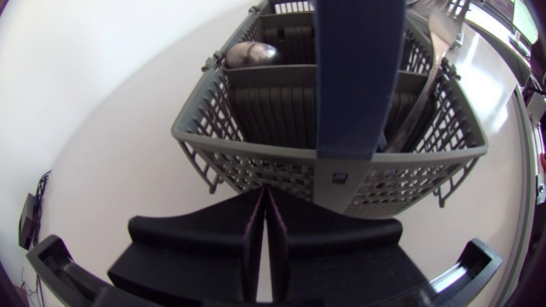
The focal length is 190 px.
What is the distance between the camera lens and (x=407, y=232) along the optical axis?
12.3cm

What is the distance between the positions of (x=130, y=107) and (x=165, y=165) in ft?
0.757

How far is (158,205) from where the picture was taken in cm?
19.4

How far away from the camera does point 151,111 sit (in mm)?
310

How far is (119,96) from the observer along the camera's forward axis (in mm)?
405

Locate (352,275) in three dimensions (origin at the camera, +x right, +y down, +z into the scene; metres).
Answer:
(0.021, 0.032, 0.034)

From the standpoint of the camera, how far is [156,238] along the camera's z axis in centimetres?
3.7

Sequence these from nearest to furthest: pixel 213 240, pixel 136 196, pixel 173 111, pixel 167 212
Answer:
1. pixel 213 240
2. pixel 167 212
3. pixel 136 196
4. pixel 173 111

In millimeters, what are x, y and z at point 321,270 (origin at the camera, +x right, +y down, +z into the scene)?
(13, 31, 36)

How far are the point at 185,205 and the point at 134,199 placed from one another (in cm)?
9.0

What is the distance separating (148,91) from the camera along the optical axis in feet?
1.187

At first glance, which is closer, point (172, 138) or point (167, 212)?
point (167, 212)

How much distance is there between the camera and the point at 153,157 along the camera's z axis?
0.241m

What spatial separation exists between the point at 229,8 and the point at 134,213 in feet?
2.227

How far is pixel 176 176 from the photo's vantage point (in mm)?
213

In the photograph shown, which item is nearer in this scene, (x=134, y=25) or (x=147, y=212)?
(x=147, y=212)

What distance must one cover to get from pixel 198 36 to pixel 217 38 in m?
0.108

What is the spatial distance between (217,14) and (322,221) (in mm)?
706

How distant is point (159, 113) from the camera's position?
29.8 cm

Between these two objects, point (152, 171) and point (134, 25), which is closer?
point (152, 171)

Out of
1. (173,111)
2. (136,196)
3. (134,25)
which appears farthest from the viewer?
(134,25)

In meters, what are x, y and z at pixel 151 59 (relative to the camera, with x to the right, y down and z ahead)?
(-0.354, -0.249, 0.492)

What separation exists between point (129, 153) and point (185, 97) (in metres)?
0.135
